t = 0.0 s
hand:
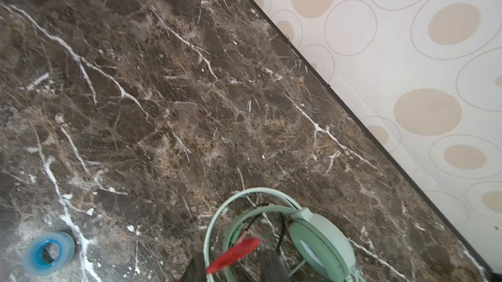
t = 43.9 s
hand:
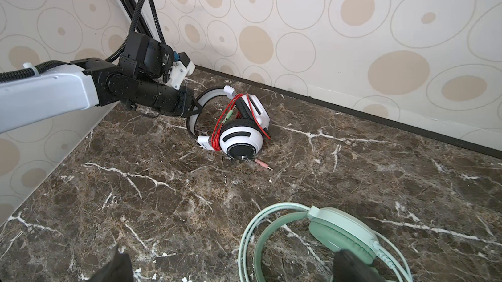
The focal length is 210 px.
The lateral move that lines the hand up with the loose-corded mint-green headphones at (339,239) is 15.8 centimetres to the right.
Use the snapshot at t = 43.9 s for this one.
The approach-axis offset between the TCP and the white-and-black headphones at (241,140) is 32.8 centimetres.
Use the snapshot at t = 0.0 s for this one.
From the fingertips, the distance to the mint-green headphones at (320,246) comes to 24.8 centimetres.
